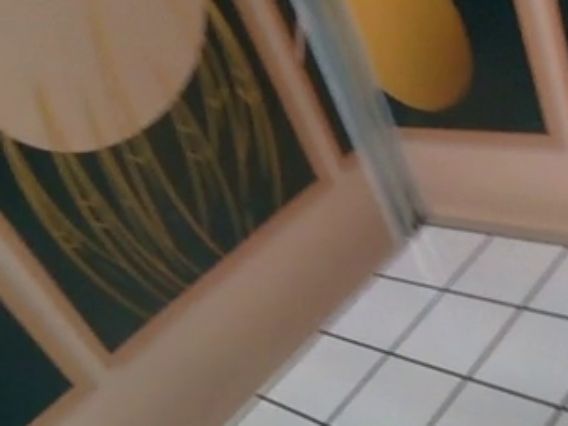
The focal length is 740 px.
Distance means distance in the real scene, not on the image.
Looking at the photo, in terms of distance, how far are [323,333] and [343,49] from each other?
32.2 cm

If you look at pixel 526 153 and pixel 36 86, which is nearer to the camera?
pixel 36 86

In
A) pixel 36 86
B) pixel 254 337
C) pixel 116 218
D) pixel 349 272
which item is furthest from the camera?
pixel 349 272

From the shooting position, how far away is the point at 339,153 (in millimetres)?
895

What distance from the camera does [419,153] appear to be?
0.89 metres

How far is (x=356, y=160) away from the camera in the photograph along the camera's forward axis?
913 millimetres

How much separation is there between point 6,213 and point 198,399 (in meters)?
0.28

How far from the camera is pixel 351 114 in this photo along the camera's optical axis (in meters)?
0.89

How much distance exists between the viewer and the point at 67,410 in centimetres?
71.6

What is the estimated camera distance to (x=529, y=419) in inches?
22.83

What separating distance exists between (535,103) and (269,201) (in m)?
0.31

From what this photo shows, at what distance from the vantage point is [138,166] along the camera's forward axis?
2.433ft

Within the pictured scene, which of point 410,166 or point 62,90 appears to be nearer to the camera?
point 62,90

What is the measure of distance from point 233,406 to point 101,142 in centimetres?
29.2

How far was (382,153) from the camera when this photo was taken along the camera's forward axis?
91.1cm

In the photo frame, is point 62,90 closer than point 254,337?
Yes

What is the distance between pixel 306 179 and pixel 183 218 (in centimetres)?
16.3

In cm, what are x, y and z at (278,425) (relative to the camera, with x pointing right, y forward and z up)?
(-0.5, 71.5, -20.8)

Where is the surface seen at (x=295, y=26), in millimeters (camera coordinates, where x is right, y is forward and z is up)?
(15, 836, 203)

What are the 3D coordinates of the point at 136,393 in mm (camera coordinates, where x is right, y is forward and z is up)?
(-146, 758, -183)

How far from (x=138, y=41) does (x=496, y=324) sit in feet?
1.42

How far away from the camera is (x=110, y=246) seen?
2.400 ft

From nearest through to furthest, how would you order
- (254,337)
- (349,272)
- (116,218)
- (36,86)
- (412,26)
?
(36,86)
(116,218)
(412,26)
(254,337)
(349,272)
